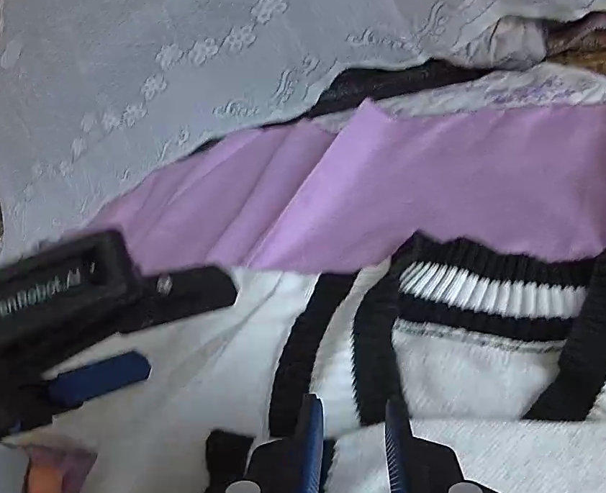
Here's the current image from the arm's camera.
Which one is farther, camera-wise: the surface at [239, 202] or the surface at [24, 263]?
The surface at [239, 202].
The surface at [231, 356] — depth?
0.247 m.
Check whether the distance from the camera to the surface at [336, 263] is below 0.1 m. (Y/N)
N.
Camera distance of the surface at [573, 417]?
0.134 m.
Measure the surface at [24, 263] to the surface at [336, 263], straight line.
0.216 m.
Which lies at a shorter distance from the camera: the surface at [463, 372] or the surface at [569, 182]?
The surface at [463, 372].
